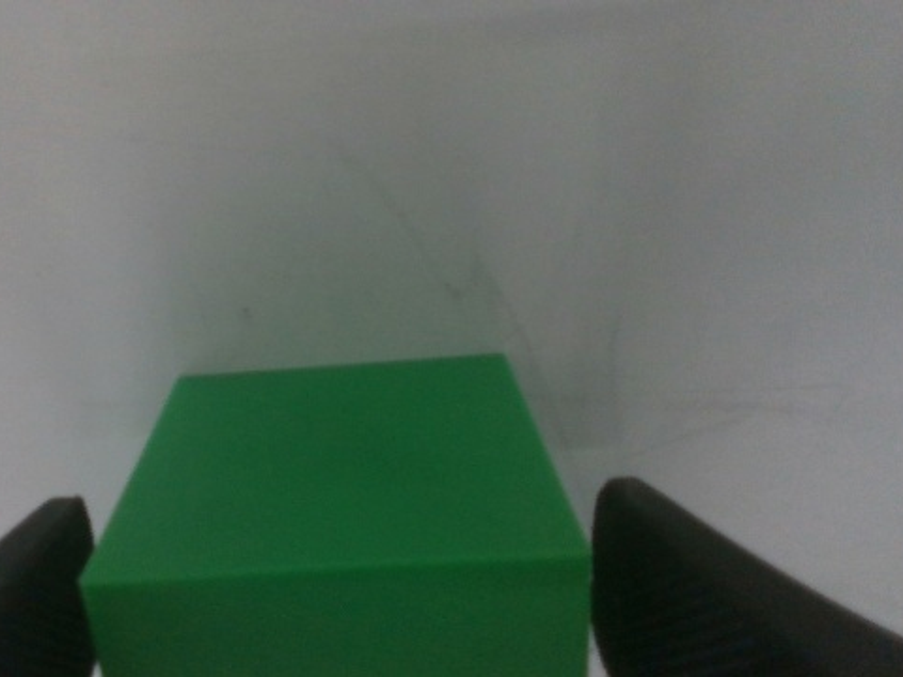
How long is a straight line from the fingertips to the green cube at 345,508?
Approx. 20 millimeters.
